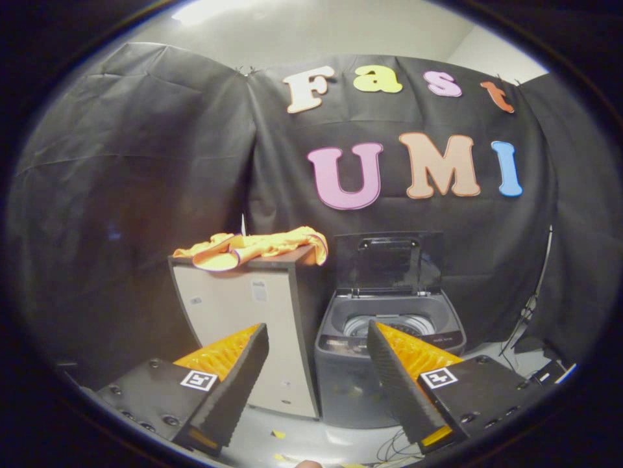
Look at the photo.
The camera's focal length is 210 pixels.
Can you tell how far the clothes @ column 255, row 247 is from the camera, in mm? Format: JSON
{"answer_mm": 417}
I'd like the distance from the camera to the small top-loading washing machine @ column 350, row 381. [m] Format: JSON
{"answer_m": 0.396}
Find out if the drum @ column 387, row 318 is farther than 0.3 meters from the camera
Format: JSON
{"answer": true}
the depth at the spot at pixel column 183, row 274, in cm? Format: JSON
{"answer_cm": 45.6}
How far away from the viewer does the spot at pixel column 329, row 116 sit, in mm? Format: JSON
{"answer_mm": 770}
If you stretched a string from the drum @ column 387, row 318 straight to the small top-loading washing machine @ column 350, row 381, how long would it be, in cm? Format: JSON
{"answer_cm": 28.7}
